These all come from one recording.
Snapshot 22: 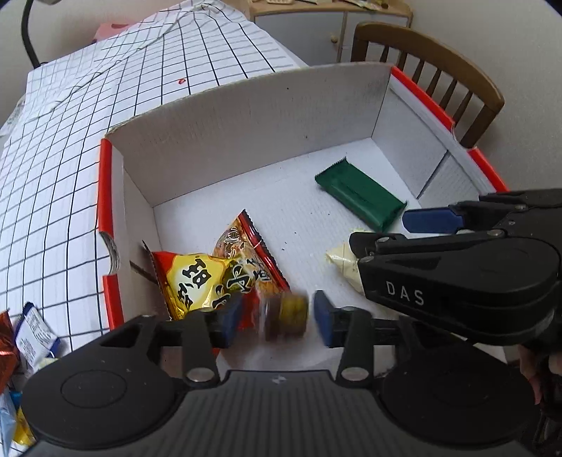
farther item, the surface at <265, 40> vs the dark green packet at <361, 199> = surface at <265, 40>
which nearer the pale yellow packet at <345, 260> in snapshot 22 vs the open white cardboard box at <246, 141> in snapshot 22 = pale yellow packet
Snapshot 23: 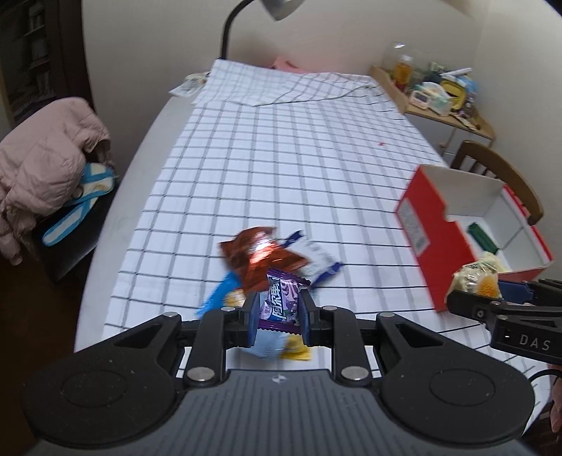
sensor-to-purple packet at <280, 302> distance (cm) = 15.4
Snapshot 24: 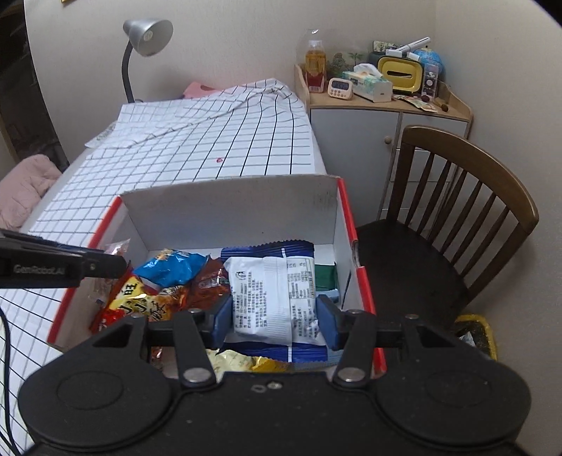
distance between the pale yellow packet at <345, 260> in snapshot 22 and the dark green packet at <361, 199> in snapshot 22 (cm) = 7.8
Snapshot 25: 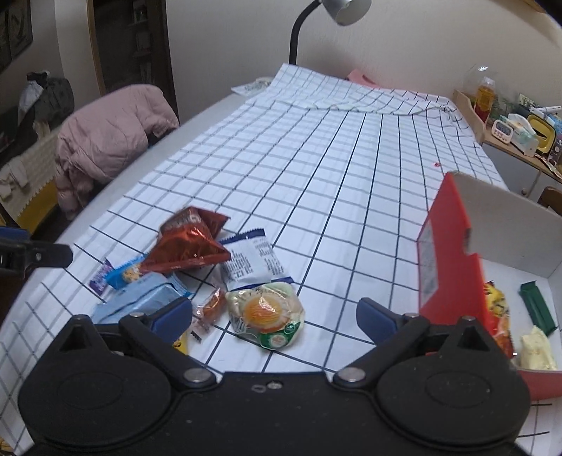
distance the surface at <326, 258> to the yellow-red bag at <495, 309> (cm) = 19.1
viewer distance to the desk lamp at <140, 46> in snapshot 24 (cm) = 54.1
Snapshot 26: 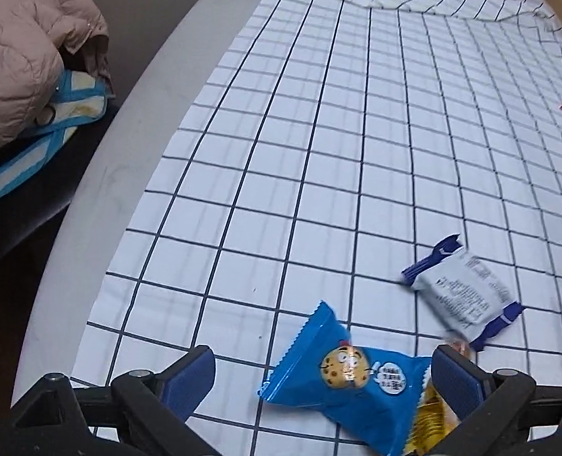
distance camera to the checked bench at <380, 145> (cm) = 35.5
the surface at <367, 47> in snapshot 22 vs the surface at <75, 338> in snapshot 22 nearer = surface at <75, 338> in snapshot 22
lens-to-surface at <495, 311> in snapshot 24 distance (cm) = 61.6
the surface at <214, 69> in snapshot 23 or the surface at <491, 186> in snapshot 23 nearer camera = surface at <491, 186> in snapshot 23
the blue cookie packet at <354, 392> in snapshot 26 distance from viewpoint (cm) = 19.1
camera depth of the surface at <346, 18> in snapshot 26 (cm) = 52.7
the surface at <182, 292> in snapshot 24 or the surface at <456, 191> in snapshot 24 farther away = surface at <456, 191> in snapshot 24
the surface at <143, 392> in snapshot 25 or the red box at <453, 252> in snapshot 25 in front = surface at <143, 392> in snapshot 25
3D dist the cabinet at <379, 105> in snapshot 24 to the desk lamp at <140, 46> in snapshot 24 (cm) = 75.1
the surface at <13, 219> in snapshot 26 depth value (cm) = 63.3
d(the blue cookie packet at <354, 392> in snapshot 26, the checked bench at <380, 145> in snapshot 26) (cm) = 24.0
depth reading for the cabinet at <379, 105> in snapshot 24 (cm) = 68.0
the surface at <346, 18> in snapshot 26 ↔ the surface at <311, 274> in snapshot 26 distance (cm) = 44.2
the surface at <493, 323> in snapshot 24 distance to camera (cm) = 62.2
